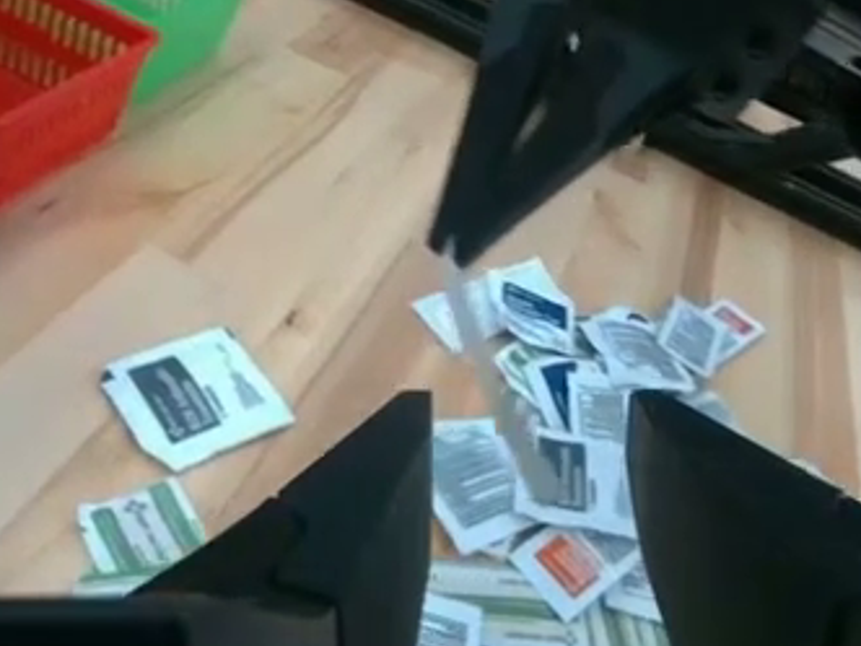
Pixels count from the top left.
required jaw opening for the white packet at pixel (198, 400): 2.1 in
